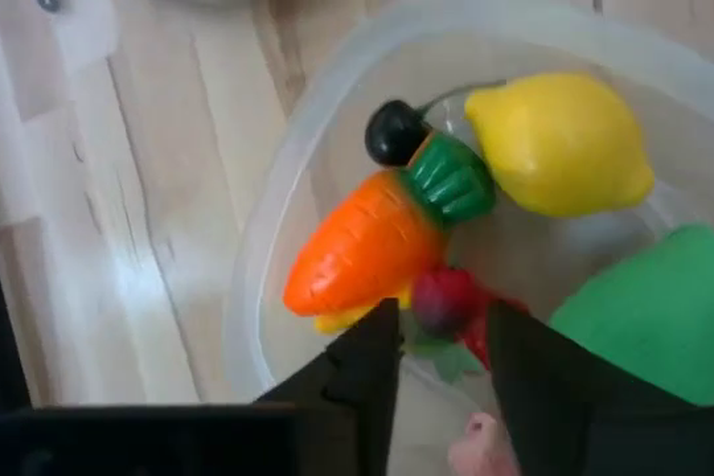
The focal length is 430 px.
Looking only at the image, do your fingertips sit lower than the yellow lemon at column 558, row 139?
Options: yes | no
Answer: yes
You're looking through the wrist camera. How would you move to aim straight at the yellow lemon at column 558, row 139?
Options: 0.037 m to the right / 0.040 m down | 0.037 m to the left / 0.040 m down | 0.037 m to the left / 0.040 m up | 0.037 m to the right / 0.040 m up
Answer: 0.037 m to the right / 0.040 m up
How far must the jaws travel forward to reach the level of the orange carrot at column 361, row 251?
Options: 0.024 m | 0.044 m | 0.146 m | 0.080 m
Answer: 0.044 m
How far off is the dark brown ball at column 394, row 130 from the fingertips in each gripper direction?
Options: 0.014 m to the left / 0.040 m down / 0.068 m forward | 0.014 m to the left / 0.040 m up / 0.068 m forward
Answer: 0.014 m to the left / 0.040 m up / 0.068 m forward
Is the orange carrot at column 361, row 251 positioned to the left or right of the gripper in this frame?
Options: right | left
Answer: left
